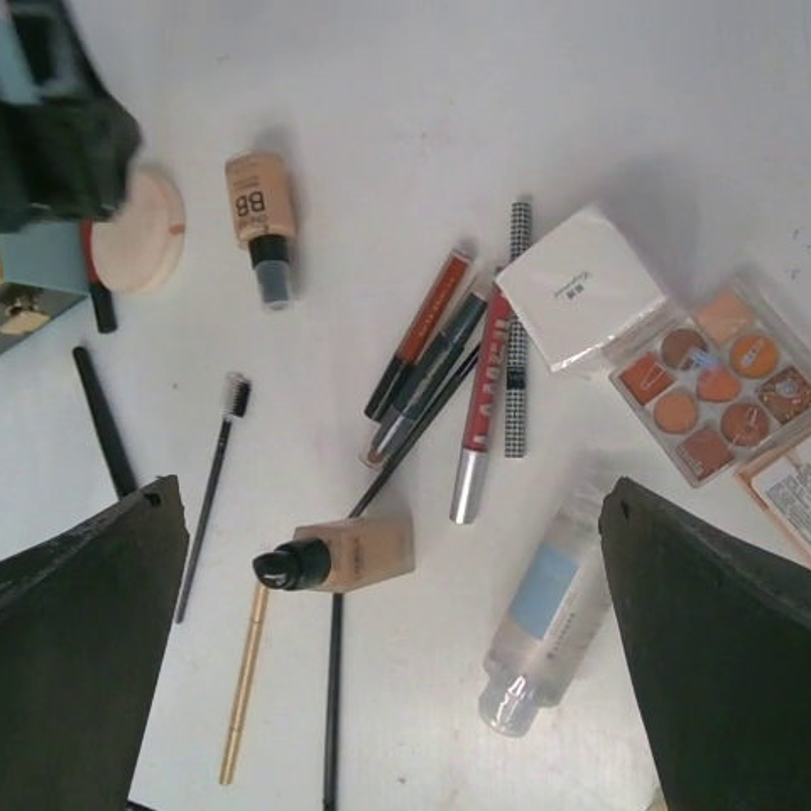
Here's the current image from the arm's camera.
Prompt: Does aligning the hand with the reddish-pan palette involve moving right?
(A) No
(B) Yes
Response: B

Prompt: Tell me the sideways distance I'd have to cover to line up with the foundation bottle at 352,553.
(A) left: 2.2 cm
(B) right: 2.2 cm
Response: A

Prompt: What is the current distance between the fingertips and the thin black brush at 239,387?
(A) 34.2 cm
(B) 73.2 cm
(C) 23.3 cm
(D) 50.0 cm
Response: A

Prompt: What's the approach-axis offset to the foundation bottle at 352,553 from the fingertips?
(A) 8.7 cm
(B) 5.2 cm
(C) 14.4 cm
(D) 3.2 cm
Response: A

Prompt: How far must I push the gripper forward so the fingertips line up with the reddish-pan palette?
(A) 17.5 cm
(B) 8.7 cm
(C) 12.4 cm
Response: C

